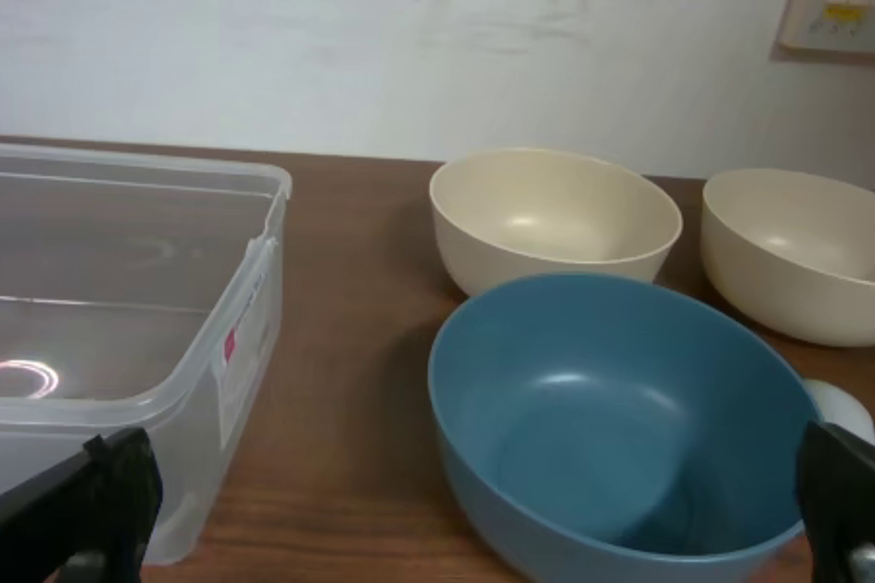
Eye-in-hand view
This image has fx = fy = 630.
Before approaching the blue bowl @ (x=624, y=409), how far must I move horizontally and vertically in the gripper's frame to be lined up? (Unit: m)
right by 0.085 m, down by 0.151 m
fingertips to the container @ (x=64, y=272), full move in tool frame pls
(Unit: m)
left by 0.237 m, down by 0.105 m, forward by 0.254 m
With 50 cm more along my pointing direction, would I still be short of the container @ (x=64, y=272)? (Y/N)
N
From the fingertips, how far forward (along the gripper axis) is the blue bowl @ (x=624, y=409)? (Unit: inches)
7.5 in
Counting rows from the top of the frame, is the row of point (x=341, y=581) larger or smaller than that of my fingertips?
larger
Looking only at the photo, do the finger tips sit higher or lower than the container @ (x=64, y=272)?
lower
